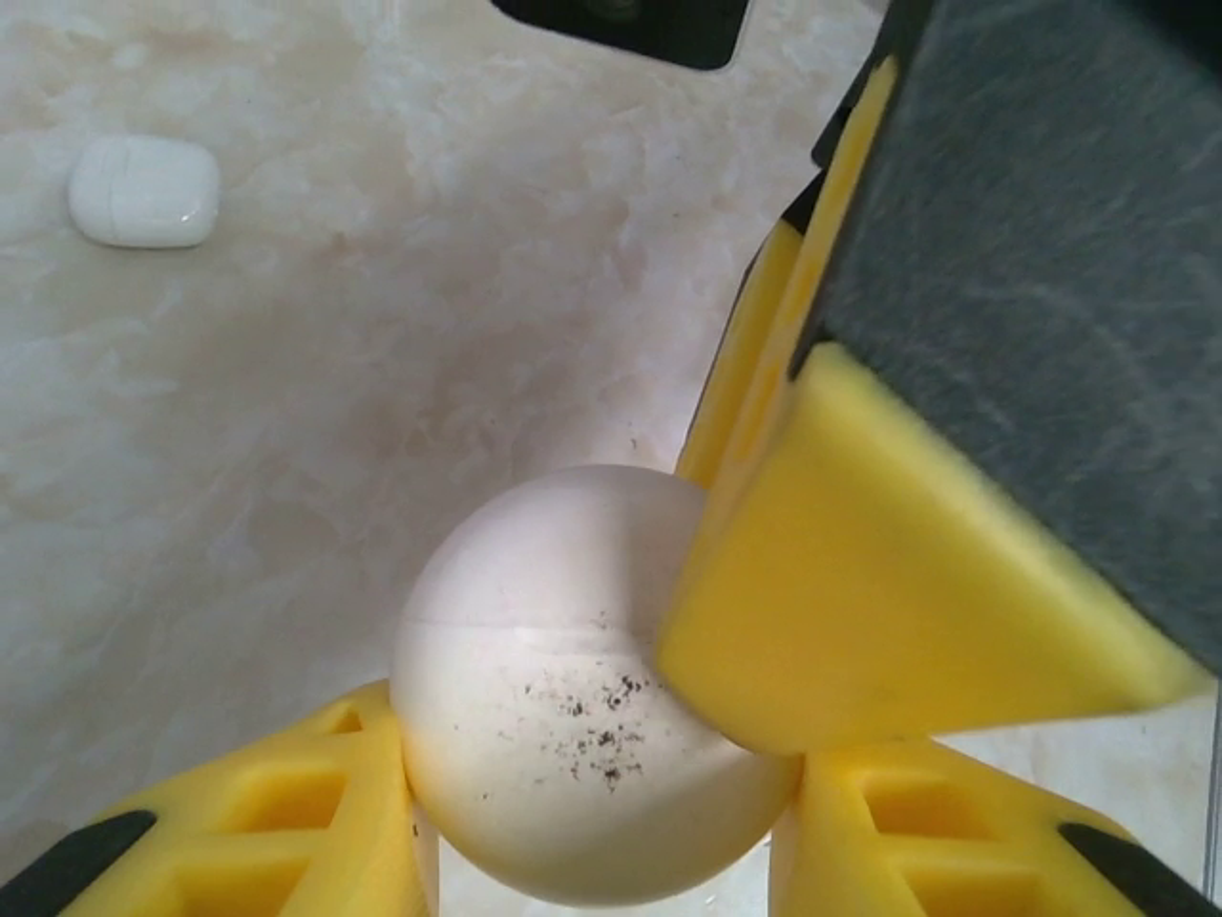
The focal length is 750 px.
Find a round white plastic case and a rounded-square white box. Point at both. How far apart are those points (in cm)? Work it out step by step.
Round white plastic case: pixel (554, 726), depth ≈ 7.6 cm
Rounded-square white box: pixel (144, 191), depth ≈ 25.1 cm
Offset across the image ≈ 19.0 cm
Depth offset = 25.1 − 7.6 = 17.5 cm
Distance = √(offset across the image² + depth offset²) = √(19.0² + 17.5²) = 25.8 cm
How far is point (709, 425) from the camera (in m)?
0.108
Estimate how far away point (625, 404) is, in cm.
27.4
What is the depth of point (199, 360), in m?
0.246
